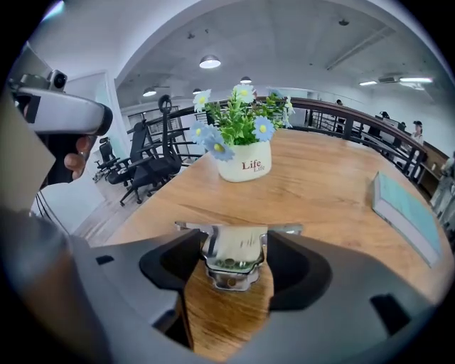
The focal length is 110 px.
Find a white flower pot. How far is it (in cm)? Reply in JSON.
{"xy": [252, 161], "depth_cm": 19.7}
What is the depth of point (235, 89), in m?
0.135
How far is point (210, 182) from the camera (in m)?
0.230
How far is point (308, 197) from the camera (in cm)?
17.0
